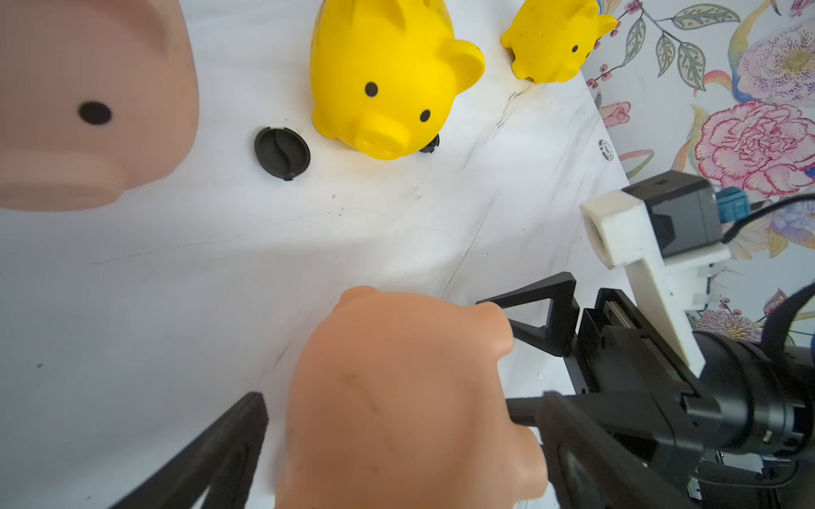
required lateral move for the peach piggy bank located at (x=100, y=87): Left
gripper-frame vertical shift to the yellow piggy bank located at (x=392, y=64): 10.1 cm up
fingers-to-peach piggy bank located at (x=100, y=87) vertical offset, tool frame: 9.0 cm up
